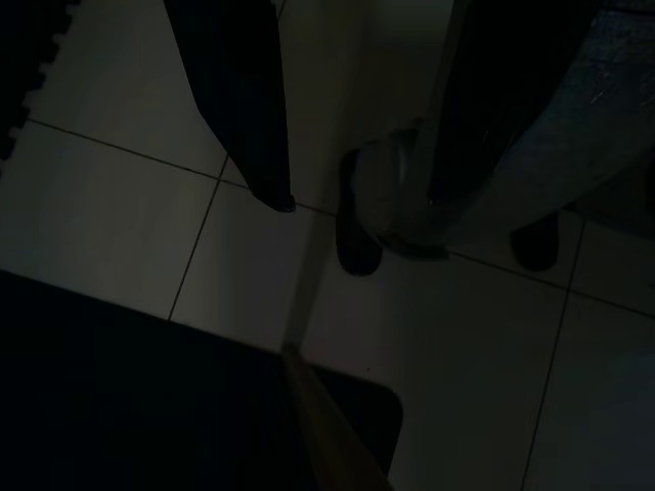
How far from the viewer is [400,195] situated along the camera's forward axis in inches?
10.15

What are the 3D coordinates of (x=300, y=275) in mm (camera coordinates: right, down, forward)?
(-43, 37, 644)

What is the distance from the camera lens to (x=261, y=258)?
2.119 feet

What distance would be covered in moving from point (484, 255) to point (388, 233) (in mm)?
407

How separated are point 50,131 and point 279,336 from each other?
19.96 inches

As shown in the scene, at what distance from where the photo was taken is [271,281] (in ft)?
2.107

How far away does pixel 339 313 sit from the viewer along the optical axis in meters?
0.639

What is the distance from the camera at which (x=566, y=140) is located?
143mm

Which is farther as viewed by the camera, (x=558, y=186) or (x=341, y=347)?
(x=341, y=347)

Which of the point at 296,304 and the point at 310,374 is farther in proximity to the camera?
the point at 296,304

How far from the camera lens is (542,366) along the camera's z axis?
0.645 m

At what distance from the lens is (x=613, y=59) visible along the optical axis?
118 millimetres

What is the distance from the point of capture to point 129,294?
63.6 cm

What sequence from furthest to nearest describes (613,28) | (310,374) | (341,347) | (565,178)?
(341,347) > (310,374) > (565,178) > (613,28)

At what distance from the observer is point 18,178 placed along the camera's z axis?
65.7 cm

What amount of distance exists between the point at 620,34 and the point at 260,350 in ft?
1.922

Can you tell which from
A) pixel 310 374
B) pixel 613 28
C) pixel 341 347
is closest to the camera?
pixel 613 28

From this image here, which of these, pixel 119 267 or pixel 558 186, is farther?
pixel 119 267

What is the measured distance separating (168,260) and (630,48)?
0.631 m

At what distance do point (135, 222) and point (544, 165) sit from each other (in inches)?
24.79

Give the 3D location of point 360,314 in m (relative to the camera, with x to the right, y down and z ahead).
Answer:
(0.051, 0.097, 0.640)

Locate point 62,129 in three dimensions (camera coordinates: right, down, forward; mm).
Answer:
(-439, -204, 671)

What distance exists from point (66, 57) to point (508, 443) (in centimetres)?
96.6
